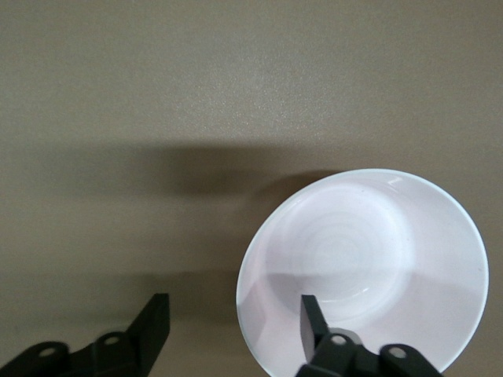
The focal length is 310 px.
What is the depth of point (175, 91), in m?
0.162
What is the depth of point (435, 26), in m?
0.162
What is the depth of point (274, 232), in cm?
17.7
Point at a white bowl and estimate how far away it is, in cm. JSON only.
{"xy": [376, 241], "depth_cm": 18.1}
